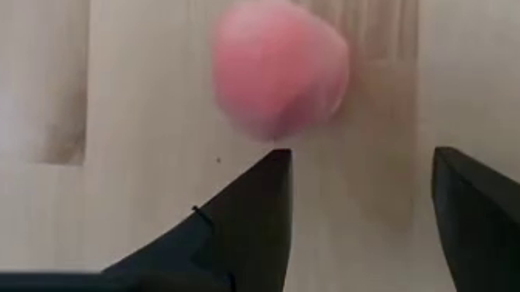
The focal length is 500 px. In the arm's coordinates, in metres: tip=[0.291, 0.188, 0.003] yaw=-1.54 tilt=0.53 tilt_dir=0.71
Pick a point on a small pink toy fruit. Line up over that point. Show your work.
Small pink toy fruit: pixel (279, 67)
Going straight down, the gripper lands at: (373, 161)
Offset right in the image ≈ -0.017 m
Offset up in the image ≈ 0.022 m
Image right, in the arm's axes = (cos(yaw), sin(yaw)) = (cos(-1.54), sin(-1.54)) = (0.031, -1.000)
Image up, in the arm's axes = (-sin(yaw), cos(yaw)) = (1.000, 0.031)
Move = offset right × image right + offset up × image up = -0.017 × (0.031, -1.000) + 0.022 × (1.000, 0.031) = (0.021, 0.018) m
Goal = tip + move = (0.291, 0.188) + (0.021, 0.018) = (0.312, 0.206) m
Length of the move = √(0.021² + 0.018²) = 0.028 m
Lined up before the move (within 0.02 m)? 0.028 ≥ 0.02, so no
